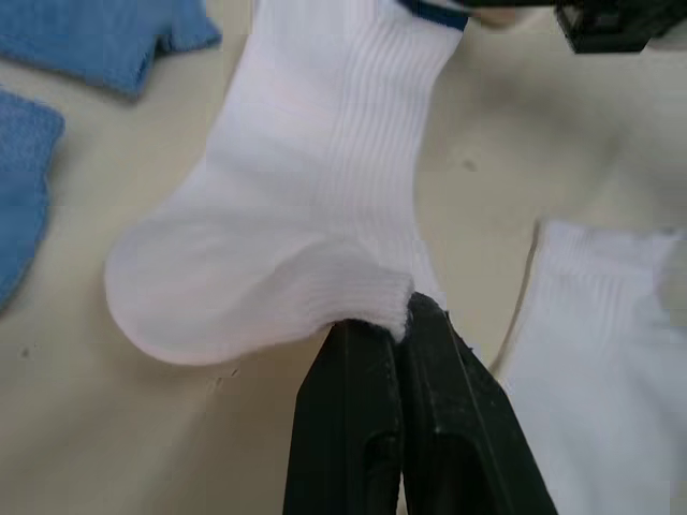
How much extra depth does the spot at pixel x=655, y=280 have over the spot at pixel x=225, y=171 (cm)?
8.8 cm
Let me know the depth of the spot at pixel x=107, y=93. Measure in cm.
15.1 cm
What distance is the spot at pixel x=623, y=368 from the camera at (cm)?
18.8 cm
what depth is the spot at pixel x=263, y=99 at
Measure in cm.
16.0 cm
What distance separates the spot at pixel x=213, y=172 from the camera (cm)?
14.3 cm
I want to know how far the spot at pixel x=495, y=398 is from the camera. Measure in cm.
6.5 cm
